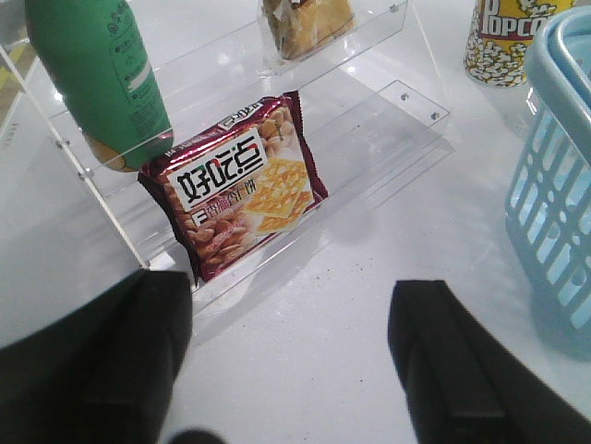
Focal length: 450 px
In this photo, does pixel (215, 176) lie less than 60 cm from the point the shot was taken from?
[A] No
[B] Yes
B
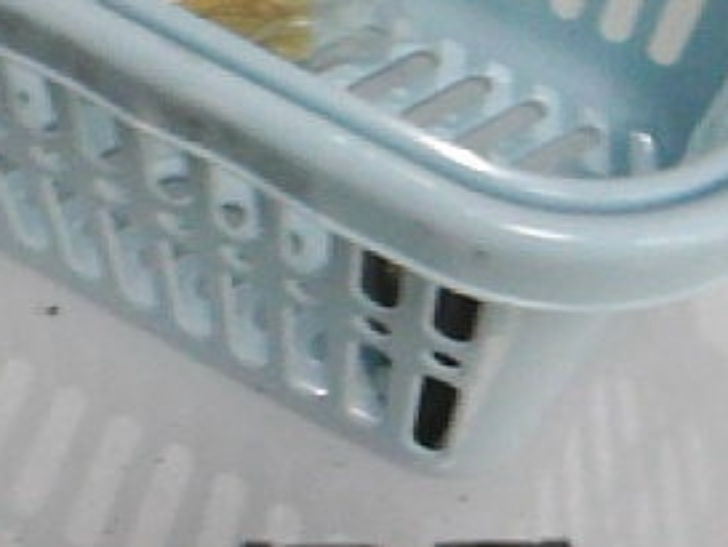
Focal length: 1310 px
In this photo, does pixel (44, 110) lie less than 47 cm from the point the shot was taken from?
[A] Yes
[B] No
A
